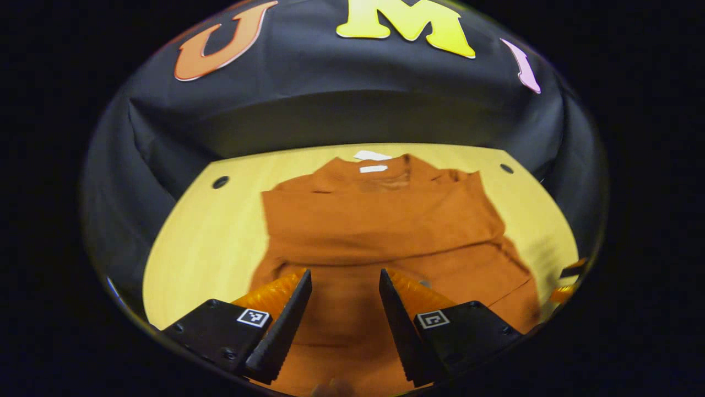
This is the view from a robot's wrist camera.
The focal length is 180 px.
> How far is the garment at pixel x=379, y=231 from where the picture was taken? (Unit: centimeters)
24.3
> From the viewpoint of this shot, is pixel x=211, y=237 under 40 centimetres away?
Yes.
> Depth reading at pixel x=324, y=86? (Unit: centimeters)
28.5
> What's farther from the viewpoint: pixel x=478, y=287 or pixel x=440, y=128?
pixel x=440, y=128
> please estimate depth for pixel x=299, y=97
(Unit: centimeters)
30.5
> Estimate the distance between the camera and pixel x=395, y=203. (Unit: centimeters)
28.1
> need distance the garment at pixel x=379, y=231 to pixel x=395, y=203
(Unit: centimeters)
6.6
